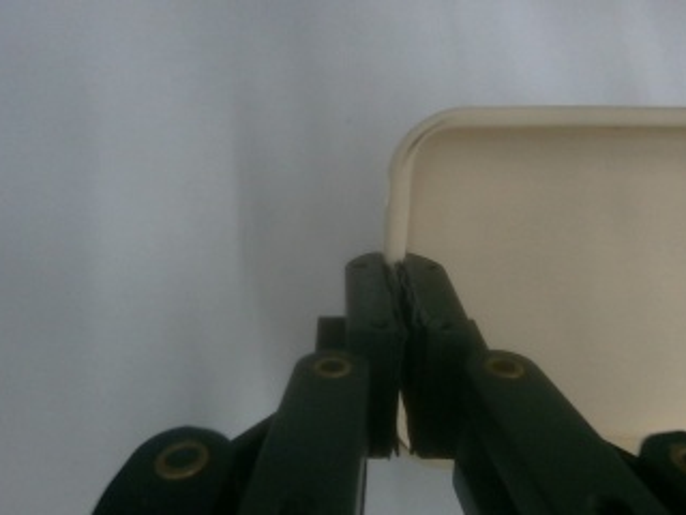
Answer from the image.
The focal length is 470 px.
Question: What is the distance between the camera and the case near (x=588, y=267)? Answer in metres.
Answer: Approx. 0.123 metres.

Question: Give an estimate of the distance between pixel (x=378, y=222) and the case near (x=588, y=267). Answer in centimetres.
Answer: Approx. 7.6 centimetres.

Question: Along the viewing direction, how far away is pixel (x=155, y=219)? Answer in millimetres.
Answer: Approx. 153 millimetres.

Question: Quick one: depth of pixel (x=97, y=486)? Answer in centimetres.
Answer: Approx. 13.3 centimetres.

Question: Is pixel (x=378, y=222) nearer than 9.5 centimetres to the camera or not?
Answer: Nope.

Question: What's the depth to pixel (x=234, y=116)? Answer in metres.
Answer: Approx. 0.168 metres.

